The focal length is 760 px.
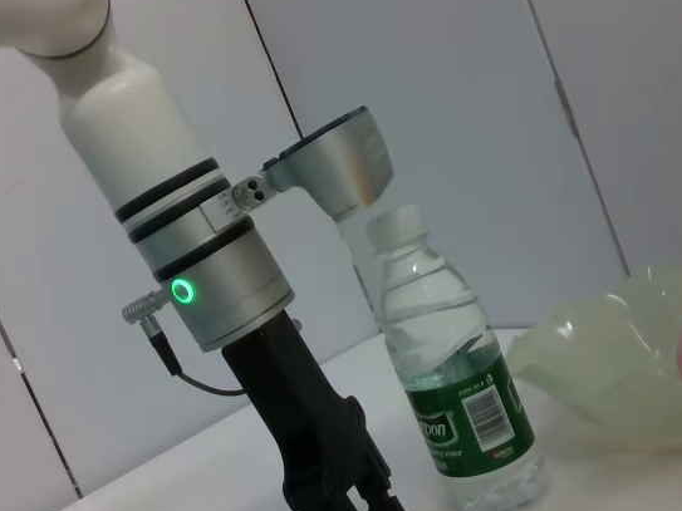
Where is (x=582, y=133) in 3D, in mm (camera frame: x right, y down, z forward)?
(187, -94, 598)

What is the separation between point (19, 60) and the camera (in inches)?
31.49

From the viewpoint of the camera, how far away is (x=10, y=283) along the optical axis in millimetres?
781

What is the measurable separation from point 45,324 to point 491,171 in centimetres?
47.9

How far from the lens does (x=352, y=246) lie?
3.119 ft

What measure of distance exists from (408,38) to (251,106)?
0.264m

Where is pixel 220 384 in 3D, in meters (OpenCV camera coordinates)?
(-0.138, 0.148, 0.866)

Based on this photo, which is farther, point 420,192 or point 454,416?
point 420,192

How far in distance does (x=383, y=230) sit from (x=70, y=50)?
178 millimetres

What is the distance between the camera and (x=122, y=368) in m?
0.821

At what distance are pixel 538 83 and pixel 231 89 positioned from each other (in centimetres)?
41.2

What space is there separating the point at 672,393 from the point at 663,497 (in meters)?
0.051

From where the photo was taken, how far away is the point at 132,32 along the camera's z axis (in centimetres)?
85.5

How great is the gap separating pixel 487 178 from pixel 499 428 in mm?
339

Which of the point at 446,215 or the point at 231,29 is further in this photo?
the point at 231,29

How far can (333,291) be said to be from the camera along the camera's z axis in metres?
0.941

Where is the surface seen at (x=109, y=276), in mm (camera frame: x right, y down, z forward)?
(-251, 23, 824)

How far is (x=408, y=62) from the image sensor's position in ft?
2.385

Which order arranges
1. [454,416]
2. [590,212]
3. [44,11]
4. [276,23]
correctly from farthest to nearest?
1. [276,23]
2. [590,212]
3. [454,416]
4. [44,11]

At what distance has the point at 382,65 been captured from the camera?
2.497 feet

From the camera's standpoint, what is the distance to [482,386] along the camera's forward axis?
406 millimetres

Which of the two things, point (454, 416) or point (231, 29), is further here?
point (231, 29)

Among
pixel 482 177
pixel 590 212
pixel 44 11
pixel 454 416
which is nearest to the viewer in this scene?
pixel 44 11
